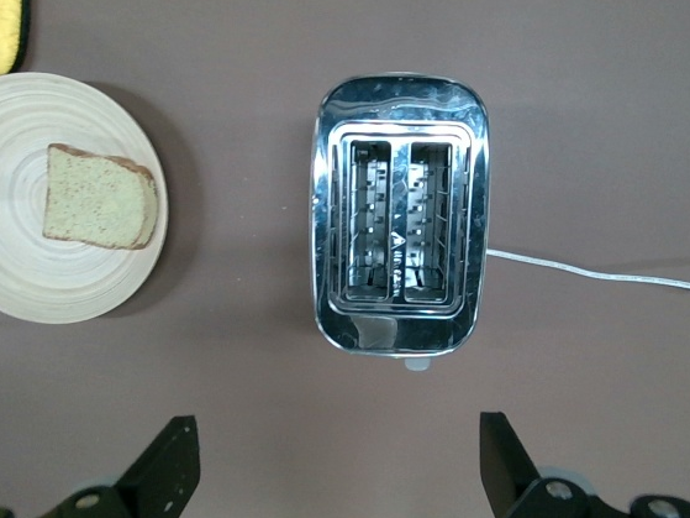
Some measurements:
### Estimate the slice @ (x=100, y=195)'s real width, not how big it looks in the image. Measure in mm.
Maybe 139 millimetres.

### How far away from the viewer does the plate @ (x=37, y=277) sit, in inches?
That's 23.9 inches.

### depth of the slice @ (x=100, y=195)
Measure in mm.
570 millimetres.

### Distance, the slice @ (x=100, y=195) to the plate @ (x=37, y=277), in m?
Around 0.149 metres.

